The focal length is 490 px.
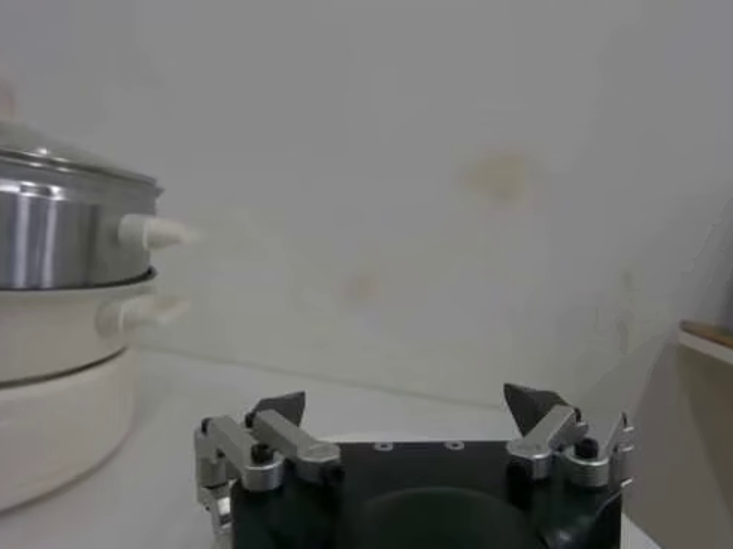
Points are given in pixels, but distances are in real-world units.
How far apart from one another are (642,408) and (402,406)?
0.356m

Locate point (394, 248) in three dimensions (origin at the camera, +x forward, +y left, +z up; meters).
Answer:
(0.673, -0.039, 0.035)

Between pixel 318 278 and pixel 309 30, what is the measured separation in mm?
324

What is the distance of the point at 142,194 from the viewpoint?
0.359m

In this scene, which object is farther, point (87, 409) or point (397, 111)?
point (397, 111)

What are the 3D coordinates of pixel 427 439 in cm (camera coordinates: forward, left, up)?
(54.5, -6.9, -18.5)

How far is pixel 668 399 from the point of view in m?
0.684

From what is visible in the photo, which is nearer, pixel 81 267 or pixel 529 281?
pixel 81 267

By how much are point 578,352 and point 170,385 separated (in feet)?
1.760

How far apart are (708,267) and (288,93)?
2.042 ft

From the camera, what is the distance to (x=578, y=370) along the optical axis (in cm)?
68.4

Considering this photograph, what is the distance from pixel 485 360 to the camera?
0.686 meters

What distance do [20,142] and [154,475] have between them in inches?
10.10

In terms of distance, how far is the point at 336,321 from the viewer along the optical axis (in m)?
0.685

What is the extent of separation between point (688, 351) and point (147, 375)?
2.376 ft

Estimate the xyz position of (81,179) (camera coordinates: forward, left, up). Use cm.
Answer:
(31.0, 17.6, 5.9)

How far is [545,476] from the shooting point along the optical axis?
148 millimetres

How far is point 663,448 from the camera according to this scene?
0.691m

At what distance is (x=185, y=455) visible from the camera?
0.427m

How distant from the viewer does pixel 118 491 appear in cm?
36.0

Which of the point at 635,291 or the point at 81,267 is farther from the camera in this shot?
the point at 635,291
